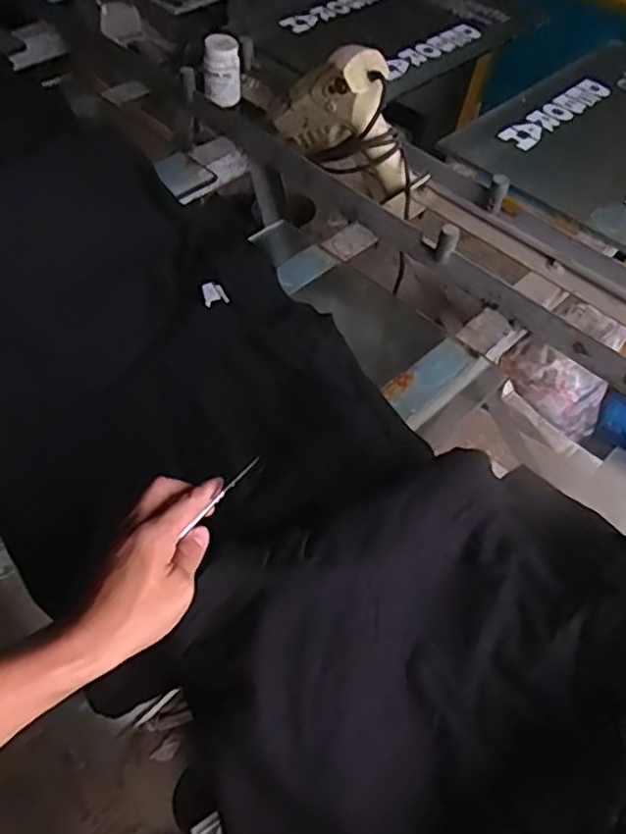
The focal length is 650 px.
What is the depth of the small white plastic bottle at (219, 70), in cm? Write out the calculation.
Endpoints: (220, 33), (222, 108)
True span: about 13.5 cm
Span in pixels = sqrt((222 - 220)^2 + (108 - 33)^2) = 75 px
Distance from the camera = focal length * true span / span in pixels = 650 * 13.5 / 75 = 117.0 cm
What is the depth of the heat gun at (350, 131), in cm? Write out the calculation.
Endpoints: (284, 97), (424, 209)
True span: about 27.8 cm
Span in pixels = sqrt((424 - 284)^2 + (209 - 97)^2) = 179 px
Distance from the camera = focal length * true span / span in pixels = 650 * 27.8 / 179 = 100.9 cm
